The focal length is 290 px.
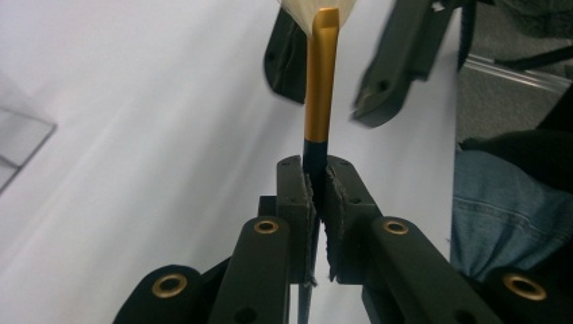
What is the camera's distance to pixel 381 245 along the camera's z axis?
65mm

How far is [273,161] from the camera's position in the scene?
0.227 meters

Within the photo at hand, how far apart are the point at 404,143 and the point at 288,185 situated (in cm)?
18.3

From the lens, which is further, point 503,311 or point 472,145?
point 472,145

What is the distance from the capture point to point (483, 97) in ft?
3.829

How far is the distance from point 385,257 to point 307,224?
2.4cm

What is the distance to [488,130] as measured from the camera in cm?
109.3

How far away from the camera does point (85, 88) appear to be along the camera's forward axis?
24.9 cm

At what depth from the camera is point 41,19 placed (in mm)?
287

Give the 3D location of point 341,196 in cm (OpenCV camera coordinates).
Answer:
(1.6, 1.0, 8.4)

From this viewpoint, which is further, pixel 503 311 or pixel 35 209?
pixel 35 209

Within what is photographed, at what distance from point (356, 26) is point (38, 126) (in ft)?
0.983

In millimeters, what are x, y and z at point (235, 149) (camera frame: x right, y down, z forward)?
(-40, -10, 230)

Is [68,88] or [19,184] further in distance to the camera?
[68,88]

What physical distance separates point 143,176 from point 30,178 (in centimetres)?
7.9

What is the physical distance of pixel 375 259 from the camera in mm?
68

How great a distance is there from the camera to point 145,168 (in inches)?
8.57
